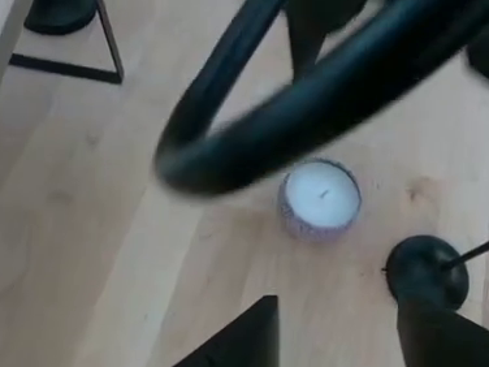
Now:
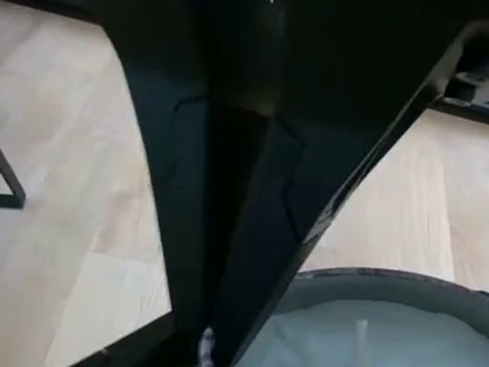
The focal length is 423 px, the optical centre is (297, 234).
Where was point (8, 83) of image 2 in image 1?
out of view
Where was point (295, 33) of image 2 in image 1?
moved
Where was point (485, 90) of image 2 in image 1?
moved
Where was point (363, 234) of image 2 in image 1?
[413, 143]
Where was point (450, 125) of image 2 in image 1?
out of view
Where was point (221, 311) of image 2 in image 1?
moved
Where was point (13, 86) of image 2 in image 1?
out of view
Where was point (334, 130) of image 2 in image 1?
out of view
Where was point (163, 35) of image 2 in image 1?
out of view
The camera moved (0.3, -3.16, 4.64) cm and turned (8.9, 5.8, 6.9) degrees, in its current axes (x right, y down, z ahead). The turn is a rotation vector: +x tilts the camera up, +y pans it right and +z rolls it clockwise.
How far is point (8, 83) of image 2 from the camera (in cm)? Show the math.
Same point in image 1: out of view, so can't triangulate
Depth ≈ 34.1 cm
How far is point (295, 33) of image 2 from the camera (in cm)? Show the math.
Same point in image 1: it moved, so can't triangulate
Depth ≈ 5.1 cm
